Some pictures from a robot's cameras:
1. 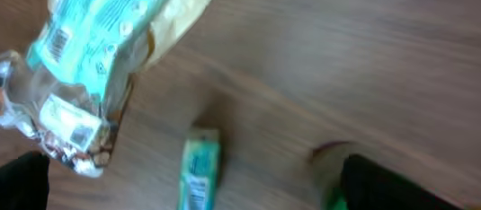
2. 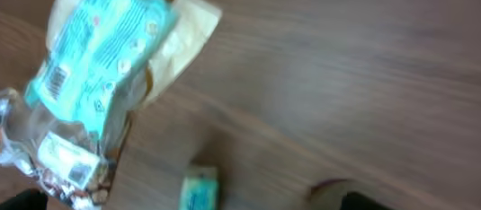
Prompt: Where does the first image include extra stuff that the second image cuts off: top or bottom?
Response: bottom

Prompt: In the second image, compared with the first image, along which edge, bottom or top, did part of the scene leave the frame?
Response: bottom

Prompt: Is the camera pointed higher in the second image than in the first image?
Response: yes

